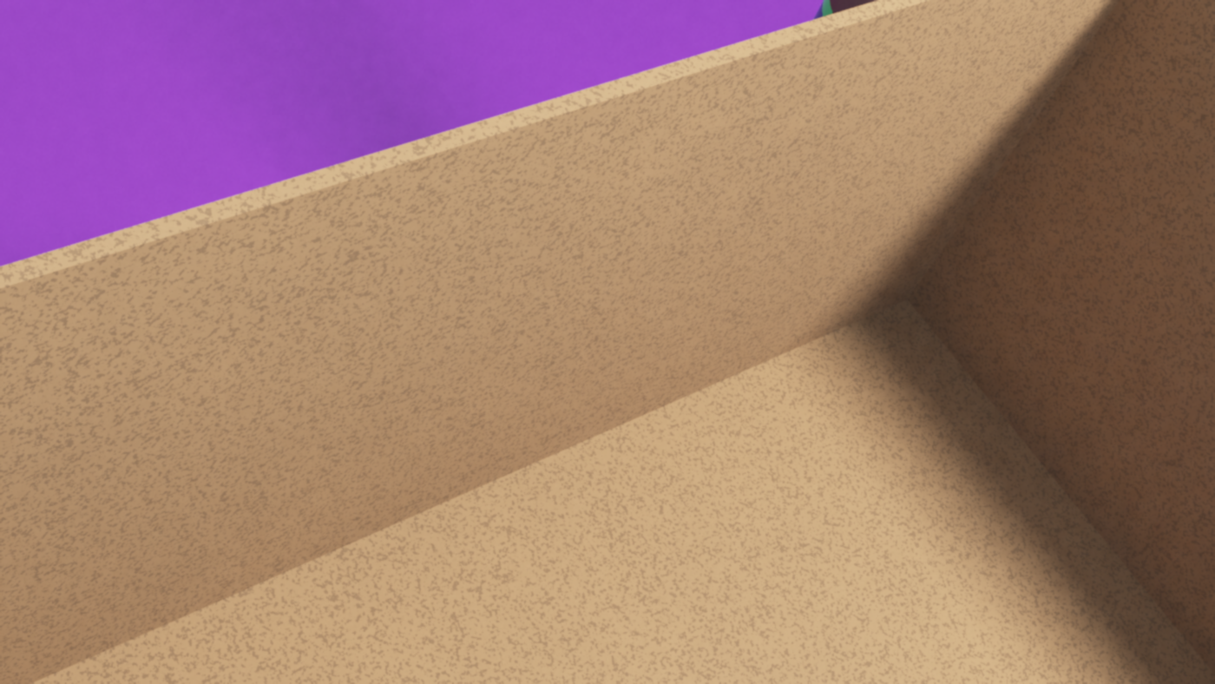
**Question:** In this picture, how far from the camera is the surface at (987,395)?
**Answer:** about 75.9 cm

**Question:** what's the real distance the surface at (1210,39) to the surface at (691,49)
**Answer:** about 144.2 cm

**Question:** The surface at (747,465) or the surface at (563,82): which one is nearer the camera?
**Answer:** the surface at (747,465)

